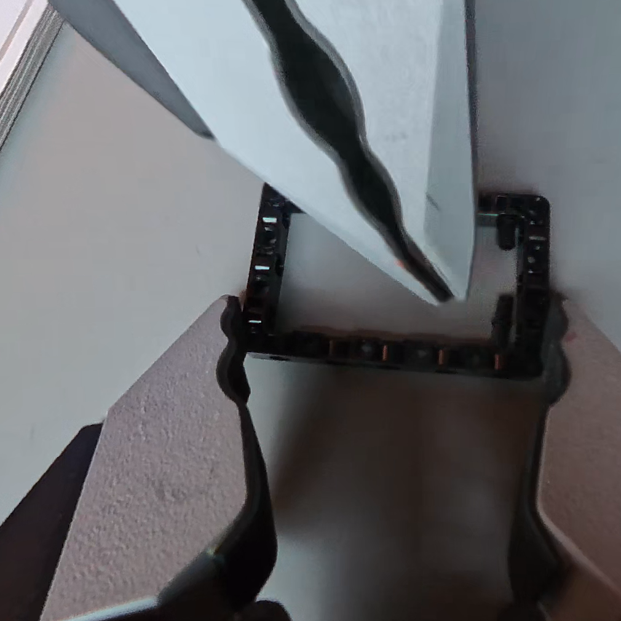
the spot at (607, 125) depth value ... 15.5 centimetres
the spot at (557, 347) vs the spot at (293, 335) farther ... The spot at (293, 335)
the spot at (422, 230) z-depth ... 10.4 centimetres
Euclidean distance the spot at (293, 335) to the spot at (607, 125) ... 12.4 centimetres
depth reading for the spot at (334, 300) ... 15.4 centimetres
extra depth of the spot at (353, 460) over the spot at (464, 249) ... 2.9 centimetres
